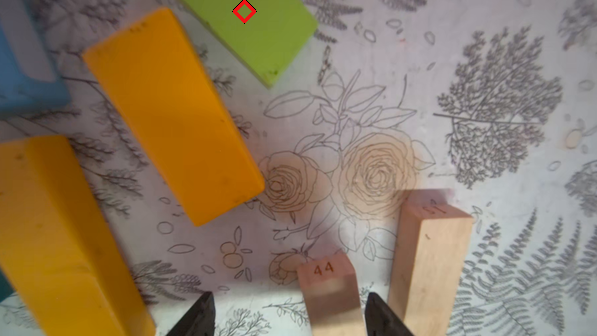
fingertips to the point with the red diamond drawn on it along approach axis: 1.9 cm
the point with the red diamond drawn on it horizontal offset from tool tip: 1.5 cm left
